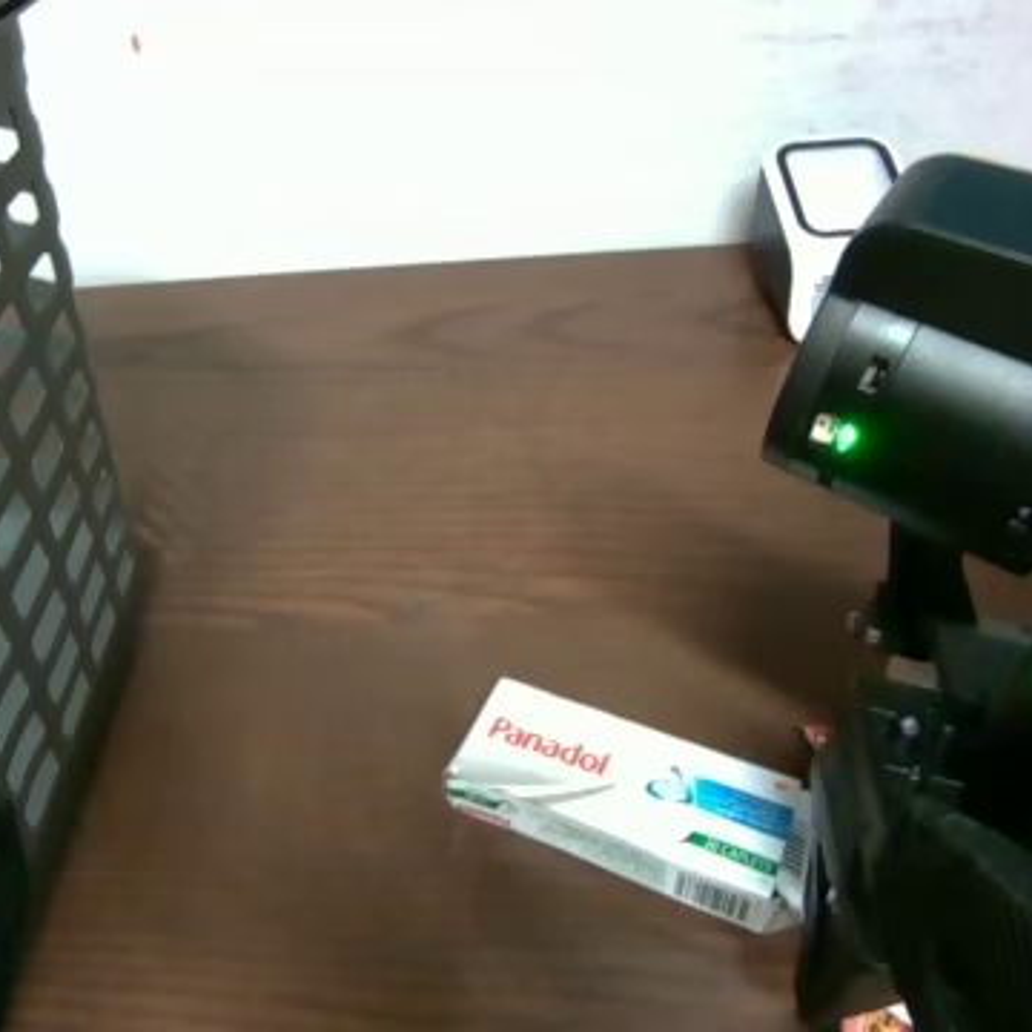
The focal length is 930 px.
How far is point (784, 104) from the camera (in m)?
0.615
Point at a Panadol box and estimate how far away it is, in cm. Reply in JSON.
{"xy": [666, 812], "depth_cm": 33.0}
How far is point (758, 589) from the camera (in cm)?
43.7
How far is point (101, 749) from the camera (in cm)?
38.7
